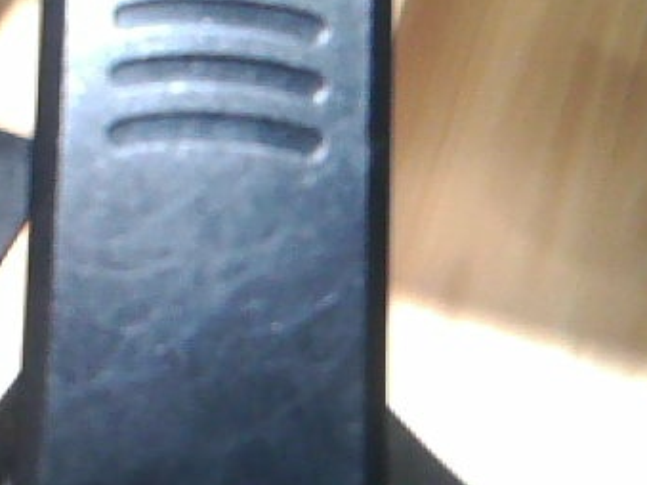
<question>Of the two, pixel [56, 445] and pixel [451, 21], which one is farther back? Tell me briefly.</question>
<answer>Measured from the camera, the farther of pixel [56, 445] and pixel [451, 21] is pixel [451, 21].</answer>
<question>From this vantage point, how far off is pixel [73, 0]? Tell me briefly.</question>
<answer>From the lens, pixel [73, 0] is about 8.2 cm away.</answer>
<question>Tell me how far into the scene pixel [119, 168] sits, measured from the camera. Tell me briefly.</question>
<answer>The distance between the lens and pixel [119, 168] is 8.0 cm.</answer>
